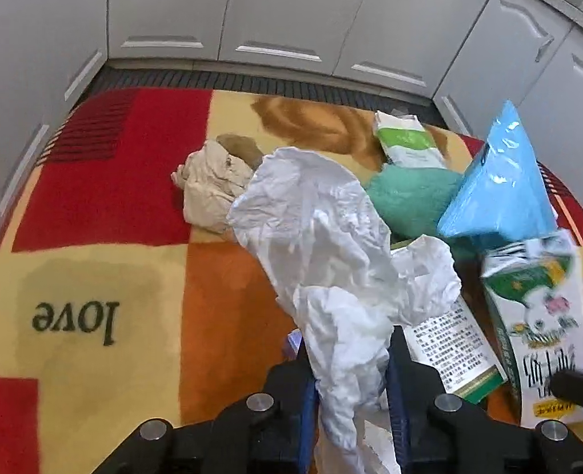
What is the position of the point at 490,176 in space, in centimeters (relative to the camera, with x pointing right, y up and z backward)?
(10.1, 3.3, -15.9)

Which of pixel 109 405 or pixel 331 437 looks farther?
pixel 109 405

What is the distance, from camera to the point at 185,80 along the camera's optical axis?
120.7 centimetres

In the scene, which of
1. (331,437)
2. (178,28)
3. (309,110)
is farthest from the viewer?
(178,28)

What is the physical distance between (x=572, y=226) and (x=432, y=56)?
1203 millimetres

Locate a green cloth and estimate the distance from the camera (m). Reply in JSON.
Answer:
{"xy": [414, 194], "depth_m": 0.200}

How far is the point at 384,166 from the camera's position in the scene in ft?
0.673

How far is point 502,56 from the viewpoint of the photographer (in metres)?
0.945

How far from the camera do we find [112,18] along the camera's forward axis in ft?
3.275

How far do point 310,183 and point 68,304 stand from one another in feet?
0.525

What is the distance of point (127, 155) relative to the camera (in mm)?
241

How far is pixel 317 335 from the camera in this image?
0.087 meters

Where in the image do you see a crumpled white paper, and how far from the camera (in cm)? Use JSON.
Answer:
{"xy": [333, 251], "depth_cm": 9.4}

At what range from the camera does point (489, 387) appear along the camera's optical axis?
0.154 m

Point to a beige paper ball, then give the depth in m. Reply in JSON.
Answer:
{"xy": [208, 182], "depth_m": 0.196}

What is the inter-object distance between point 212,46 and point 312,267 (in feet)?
4.403

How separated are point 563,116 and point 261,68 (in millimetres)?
1080

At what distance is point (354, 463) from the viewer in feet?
0.276

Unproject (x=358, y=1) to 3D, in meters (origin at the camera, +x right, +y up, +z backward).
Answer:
(0.199, 0.851, -1.047)

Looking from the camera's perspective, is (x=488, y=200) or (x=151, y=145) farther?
(x=151, y=145)
